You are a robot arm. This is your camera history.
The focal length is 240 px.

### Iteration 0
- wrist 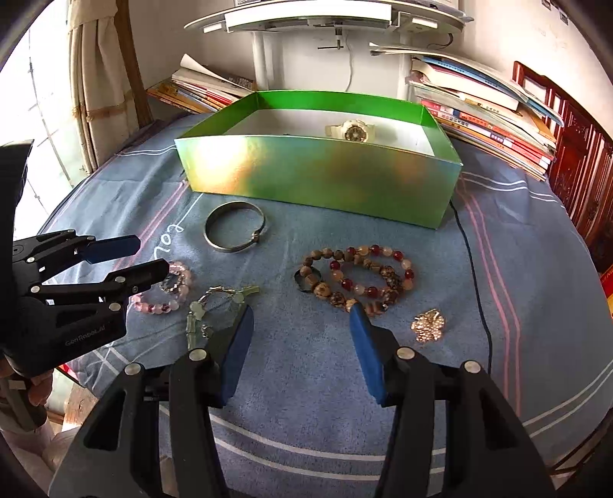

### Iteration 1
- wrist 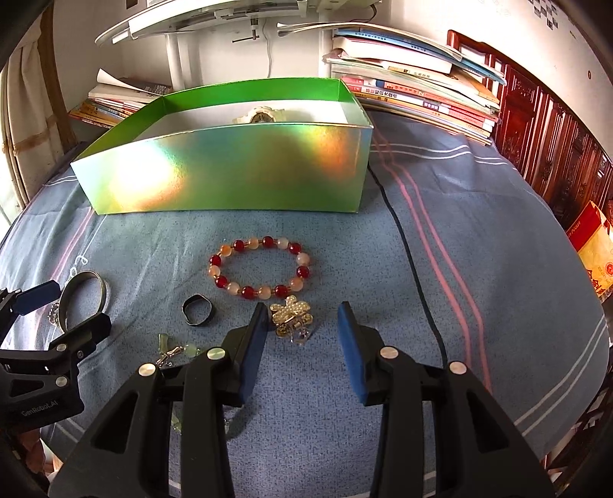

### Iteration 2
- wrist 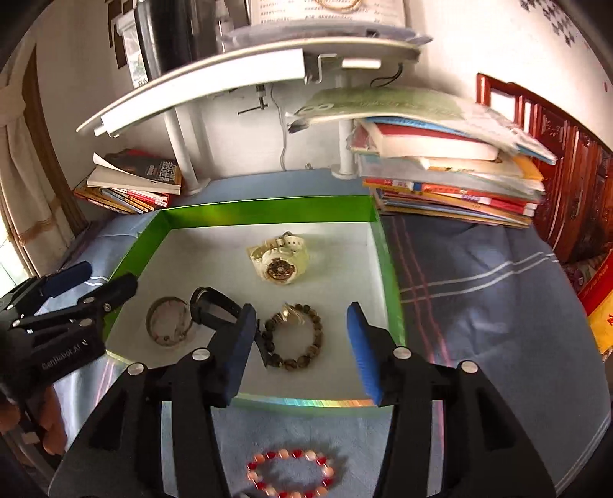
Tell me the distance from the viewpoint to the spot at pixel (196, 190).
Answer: 0.48 m
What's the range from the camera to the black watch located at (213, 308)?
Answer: 0.24 m
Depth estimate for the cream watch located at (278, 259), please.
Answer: 0.24 m
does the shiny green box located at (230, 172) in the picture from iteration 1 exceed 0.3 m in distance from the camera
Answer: no
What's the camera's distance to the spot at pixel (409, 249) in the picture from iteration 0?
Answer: 0.19 m
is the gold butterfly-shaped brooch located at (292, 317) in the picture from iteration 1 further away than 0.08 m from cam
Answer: yes
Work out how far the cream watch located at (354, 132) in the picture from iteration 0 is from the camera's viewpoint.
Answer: 0.29 m
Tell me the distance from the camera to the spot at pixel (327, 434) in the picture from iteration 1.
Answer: 0.09 m
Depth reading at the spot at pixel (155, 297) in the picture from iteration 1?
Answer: 0.13 m
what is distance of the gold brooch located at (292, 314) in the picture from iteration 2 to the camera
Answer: 0.22 m
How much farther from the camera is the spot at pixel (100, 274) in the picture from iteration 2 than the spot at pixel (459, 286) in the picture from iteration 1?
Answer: 0.16 m
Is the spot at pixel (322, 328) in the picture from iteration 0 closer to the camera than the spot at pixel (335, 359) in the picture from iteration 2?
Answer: yes
